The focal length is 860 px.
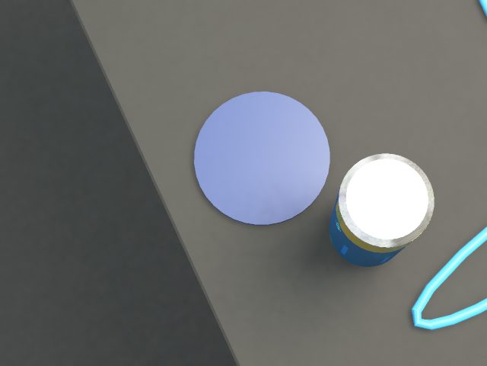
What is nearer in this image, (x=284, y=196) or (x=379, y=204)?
(x=379, y=204)

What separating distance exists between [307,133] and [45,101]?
78.0 cm

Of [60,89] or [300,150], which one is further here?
[60,89]

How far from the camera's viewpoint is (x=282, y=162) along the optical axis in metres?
0.61

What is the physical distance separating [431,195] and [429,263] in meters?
0.14

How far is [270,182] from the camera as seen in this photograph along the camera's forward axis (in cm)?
61.1

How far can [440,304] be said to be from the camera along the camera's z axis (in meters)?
0.59

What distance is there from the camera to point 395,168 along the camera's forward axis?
0.48 metres

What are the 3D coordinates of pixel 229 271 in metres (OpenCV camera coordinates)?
(-0.010, 0.063, 0.605)

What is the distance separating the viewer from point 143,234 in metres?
1.26

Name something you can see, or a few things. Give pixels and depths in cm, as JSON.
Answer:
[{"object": "can", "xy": [380, 209], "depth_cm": 47.3}]

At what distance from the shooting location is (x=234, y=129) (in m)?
0.62

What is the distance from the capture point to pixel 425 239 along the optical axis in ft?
1.97

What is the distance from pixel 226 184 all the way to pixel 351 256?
0.11m

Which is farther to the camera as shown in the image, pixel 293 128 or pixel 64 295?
pixel 64 295

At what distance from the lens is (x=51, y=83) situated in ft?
4.31

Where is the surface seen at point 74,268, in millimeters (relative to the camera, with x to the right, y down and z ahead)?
(-249, 125, 1259)

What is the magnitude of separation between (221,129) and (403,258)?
15.9cm
